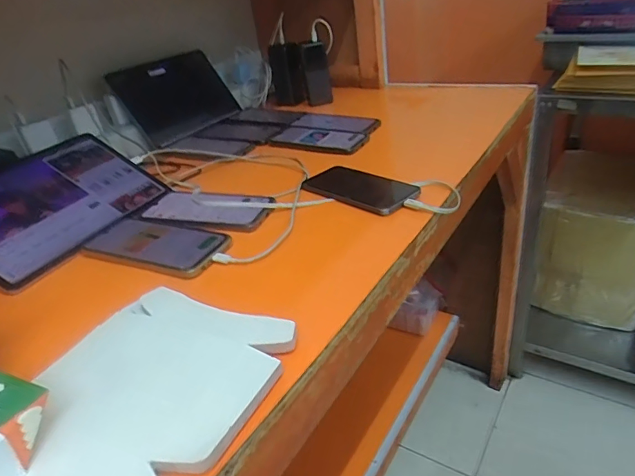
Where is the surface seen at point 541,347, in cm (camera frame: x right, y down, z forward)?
(60.5, 29.5, 120.2)

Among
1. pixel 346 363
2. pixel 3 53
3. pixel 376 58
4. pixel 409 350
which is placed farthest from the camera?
pixel 409 350

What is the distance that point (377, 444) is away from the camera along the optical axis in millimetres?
1058

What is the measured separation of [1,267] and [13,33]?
385 millimetres

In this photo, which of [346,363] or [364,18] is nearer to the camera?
[346,363]

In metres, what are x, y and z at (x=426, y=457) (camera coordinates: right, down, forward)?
(0.276, 0.552, 1.134)

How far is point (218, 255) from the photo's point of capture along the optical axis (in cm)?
50.7

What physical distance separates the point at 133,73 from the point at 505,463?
118.8 cm

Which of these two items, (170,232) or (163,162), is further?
(163,162)

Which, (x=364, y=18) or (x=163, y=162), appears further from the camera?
(x=364, y=18)

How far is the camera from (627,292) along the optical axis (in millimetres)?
1130

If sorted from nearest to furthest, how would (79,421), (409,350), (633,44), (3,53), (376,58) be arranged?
(79,421) < (3,53) < (633,44) < (376,58) < (409,350)

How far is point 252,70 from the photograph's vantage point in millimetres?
1095

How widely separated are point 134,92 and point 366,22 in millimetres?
503

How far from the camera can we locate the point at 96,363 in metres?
0.37

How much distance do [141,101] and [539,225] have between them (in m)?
0.98

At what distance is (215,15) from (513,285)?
0.95 m

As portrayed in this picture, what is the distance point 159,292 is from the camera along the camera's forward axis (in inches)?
17.62

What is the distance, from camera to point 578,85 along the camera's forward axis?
0.84m

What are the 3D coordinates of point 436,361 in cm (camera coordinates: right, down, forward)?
(31.3, 32.3, 118.3)

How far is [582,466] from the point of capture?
1.04m

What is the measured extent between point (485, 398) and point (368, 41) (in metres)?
0.98

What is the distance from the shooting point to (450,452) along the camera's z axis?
1.14 m
